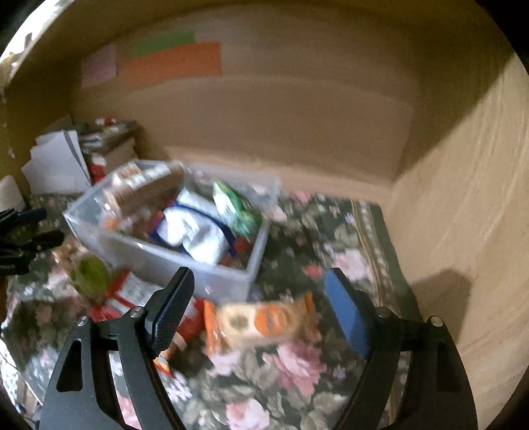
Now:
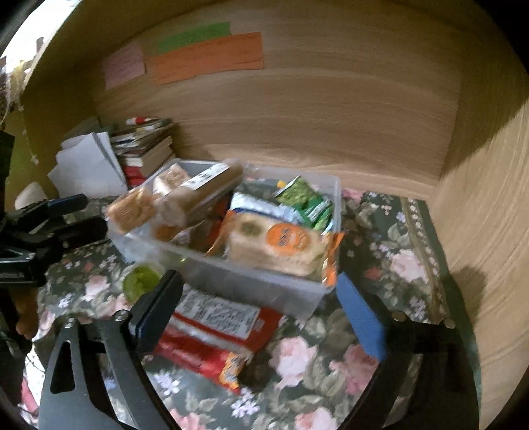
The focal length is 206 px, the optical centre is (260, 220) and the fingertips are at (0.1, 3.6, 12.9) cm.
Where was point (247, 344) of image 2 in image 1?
[181, 330]
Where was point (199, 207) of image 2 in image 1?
[140, 203]
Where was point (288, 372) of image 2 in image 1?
[220, 361]
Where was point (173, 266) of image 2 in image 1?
[118, 253]
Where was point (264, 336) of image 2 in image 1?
[197, 324]
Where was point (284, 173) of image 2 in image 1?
[231, 175]
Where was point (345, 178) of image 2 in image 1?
[296, 181]
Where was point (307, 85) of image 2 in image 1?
[262, 92]
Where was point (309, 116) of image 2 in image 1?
[263, 121]
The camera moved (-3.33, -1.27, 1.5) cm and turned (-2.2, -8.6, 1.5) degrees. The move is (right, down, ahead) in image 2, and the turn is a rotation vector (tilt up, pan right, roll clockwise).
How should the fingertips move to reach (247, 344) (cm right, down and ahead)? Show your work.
Match in image 1: (181, 330)
Lens distortion: too large to triangulate
Depth ≈ 14.5 cm
Right of the camera ≈ -1.0 cm
Down from the camera ≈ 10.1 cm
Offset = (right, down, depth) - fingertips = (-1.0, 10.1, 14.5) - (0.1, 3.6, 12.9) = (-1.1, 6.5, 1.6) cm
Between the fingers? no
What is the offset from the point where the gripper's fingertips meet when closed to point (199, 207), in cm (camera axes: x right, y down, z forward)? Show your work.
Match in image 1: (140, 203)
Lens distortion: too large to triangulate
Depth ≈ 19.4 cm
Right of the camera ≈ -5.9 cm
Down from the camera ≈ -1.2 cm
Offset = (right, down, depth) - fingertips = (-5.9, -1.2, 19.4) - (0.1, 3.6, 12.9) = (-6.0, -4.8, 6.5) cm
Between the fingers? no
